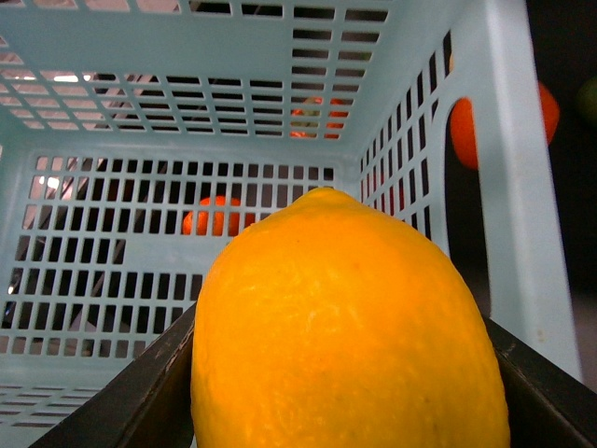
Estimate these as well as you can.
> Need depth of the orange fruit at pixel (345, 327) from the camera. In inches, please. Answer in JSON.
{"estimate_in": 2.5}
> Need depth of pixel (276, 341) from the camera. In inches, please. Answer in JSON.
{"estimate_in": 2.5}
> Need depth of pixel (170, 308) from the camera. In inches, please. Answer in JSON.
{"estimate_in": 12.2}
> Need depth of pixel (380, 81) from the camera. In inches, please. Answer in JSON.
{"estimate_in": 10.2}
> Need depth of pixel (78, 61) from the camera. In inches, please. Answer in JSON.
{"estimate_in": 9.7}
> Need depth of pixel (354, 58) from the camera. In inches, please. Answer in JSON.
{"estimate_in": 9.9}
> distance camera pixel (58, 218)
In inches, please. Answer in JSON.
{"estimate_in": 12.7}
